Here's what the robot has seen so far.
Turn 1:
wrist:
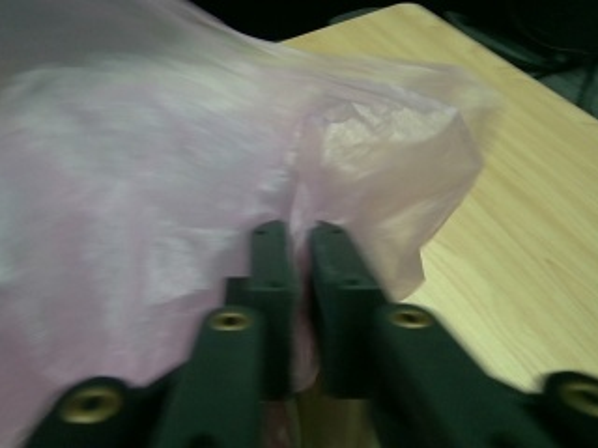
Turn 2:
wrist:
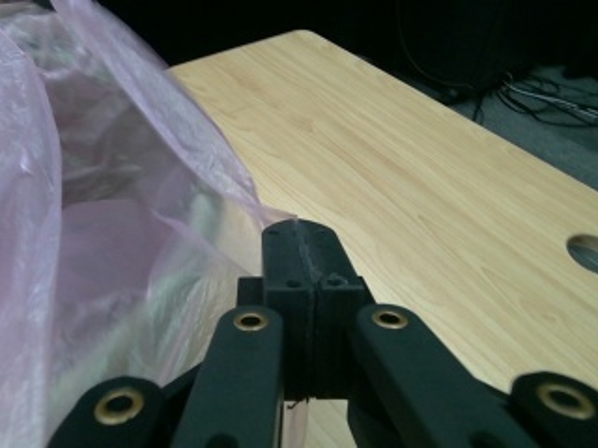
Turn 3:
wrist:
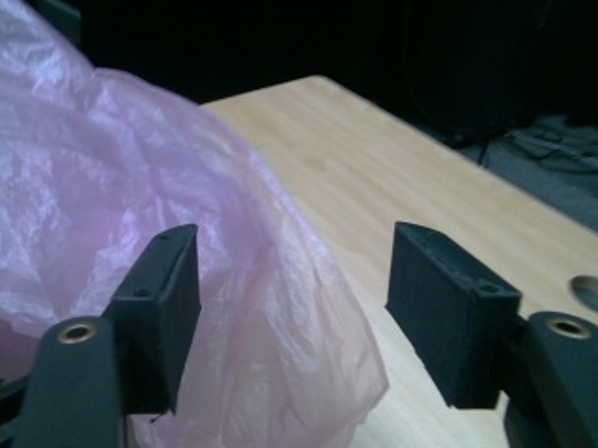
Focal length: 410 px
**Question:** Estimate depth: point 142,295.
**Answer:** 6.8 centimetres

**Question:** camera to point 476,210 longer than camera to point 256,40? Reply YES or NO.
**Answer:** NO

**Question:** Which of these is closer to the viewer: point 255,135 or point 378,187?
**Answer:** point 378,187

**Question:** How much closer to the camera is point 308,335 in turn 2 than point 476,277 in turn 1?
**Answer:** 27.1 centimetres

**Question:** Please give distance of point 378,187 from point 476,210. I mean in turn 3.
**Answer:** 11.3 centimetres

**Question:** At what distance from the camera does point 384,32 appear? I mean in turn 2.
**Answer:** 159.9 centimetres

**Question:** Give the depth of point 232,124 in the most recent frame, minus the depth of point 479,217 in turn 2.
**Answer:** 19.6 centimetres

